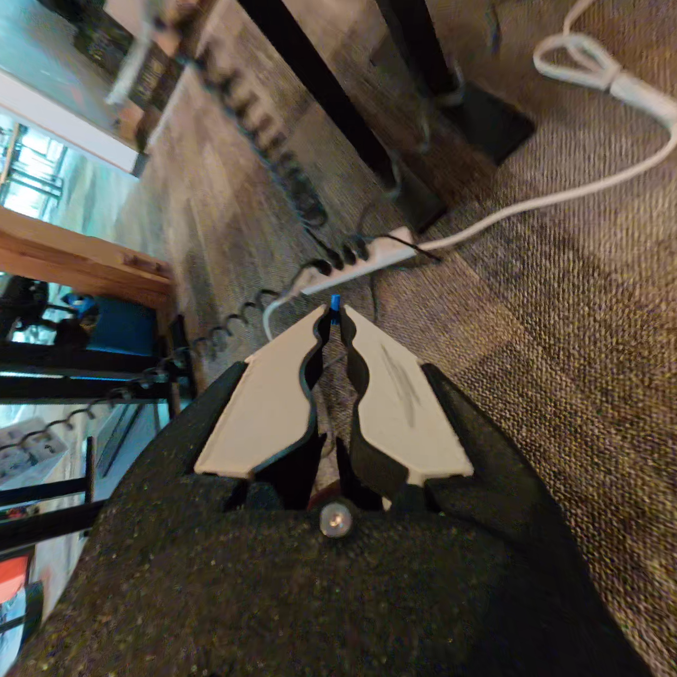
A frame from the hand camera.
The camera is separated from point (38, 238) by 106.7 cm.
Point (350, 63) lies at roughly 86.1 cm from the camera.
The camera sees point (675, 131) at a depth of 40.5 cm.
